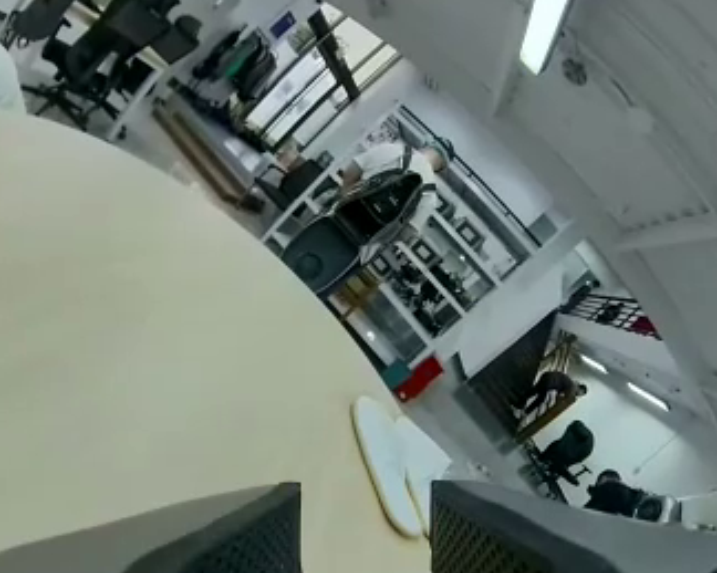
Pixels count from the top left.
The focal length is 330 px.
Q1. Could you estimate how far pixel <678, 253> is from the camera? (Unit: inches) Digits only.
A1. 93.6

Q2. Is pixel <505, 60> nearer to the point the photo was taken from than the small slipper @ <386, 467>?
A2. Nope.

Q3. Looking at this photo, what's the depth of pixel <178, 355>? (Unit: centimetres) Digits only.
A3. 33.7

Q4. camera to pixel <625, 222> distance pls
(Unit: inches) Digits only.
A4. 114.7

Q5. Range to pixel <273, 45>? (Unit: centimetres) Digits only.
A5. 507.4

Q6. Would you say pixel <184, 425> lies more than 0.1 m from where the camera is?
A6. Yep.

